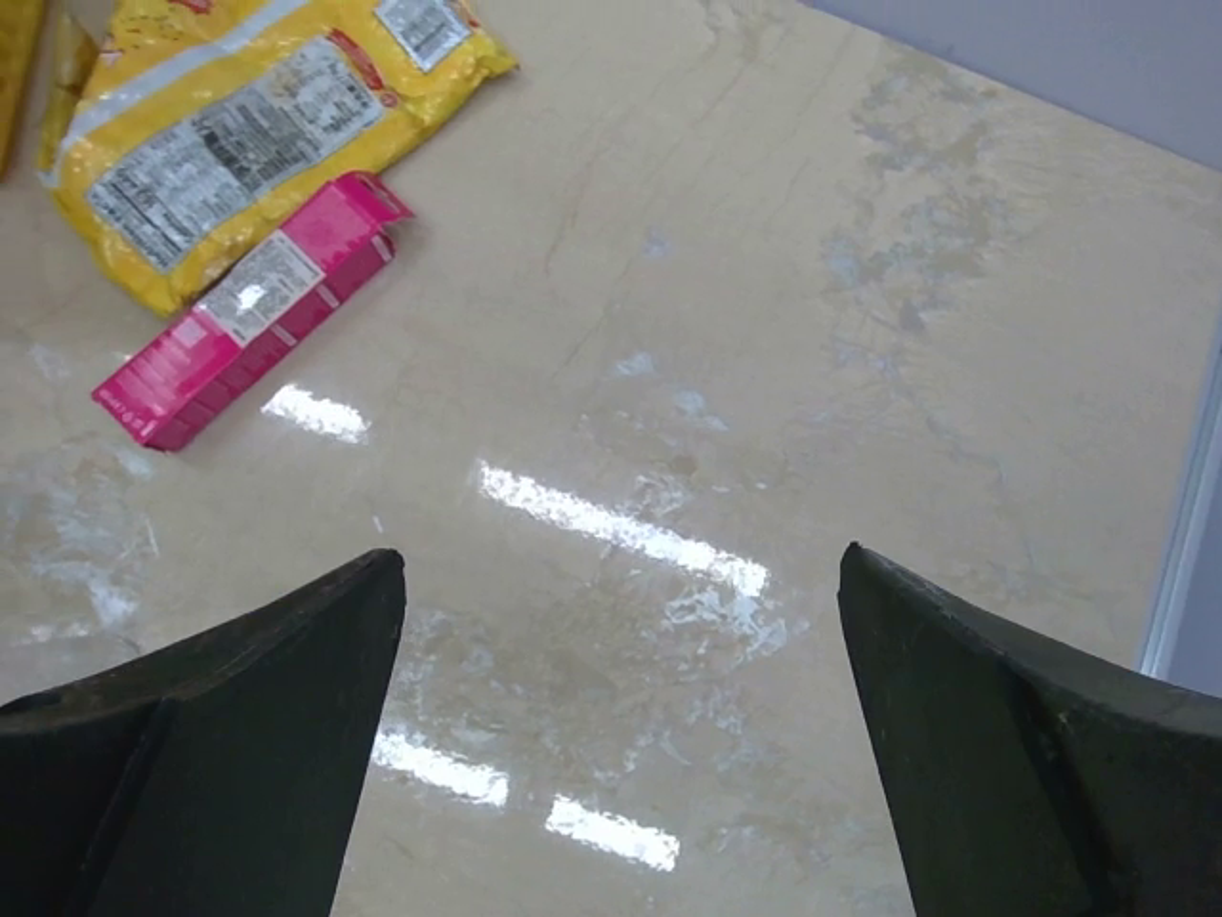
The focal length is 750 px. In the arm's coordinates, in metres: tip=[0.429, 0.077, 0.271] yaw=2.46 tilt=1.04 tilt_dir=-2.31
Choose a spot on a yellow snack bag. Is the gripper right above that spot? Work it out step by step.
Yellow snack bag: pixel (222, 106)
Spot straight below the gripper: (577, 579)
Error right in the image ≈ -0.184 m
Error up in the image ≈ 0.237 m
Image right, in the arm's axes = (cos(yaw), sin(yaw)) = (cos(2.46), sin(2.46)) = (-0.777, 0.630)
Image up, in the arm's axes = (-sin(yaw), cos(yaw)) = (-0.630, -0.777)
Move = error right × image right + error up × image up = -0.184 × (-0.777, 0.630) + 0.237 × (-0.630, -0.777) = (-0.006, -0.300) m
Target = tip + move = (0.429, 0.077) + (-0.006, -0.300) = (0.423, -0.223) m
Length of the move = √((-0.006)² + (-0.300)²) = 0.300 m
Lined up (within 0.02 m)? 0.300 ≥ 0.02, so no
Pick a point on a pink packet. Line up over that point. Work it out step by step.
Pink packet: pixel (302, 272)
Spot straight below the gripper: (577, 579)
Error right in the image ≈ -0.139 m
Error up in the image ≈ 0.151 m
Image right, in the arm's axes = (cos(yaw), sin(yaw)) = (cos(2.46), sin(2.46)) = (-0.777, 0.630)
Image up, in the arm's axes = (-sin(yaw), cos(yaw)) = (-0.630, -0.777)
Move = error right × image right + error up × image up = -0.139 × (-0.777, 0.630) + 0.151 × (-0.630, -0.777) = (0.013, -0.205) m
Target = tip + move = (0.429, 0.077) + (0.013, -0.205) = (0.442, -0.128) m
Length of the move = √(0.013² + (-0.205)²) = 0.205 m
Lined up before the move (within 0.02 m)? 0.205 ≥ 0.02, so no
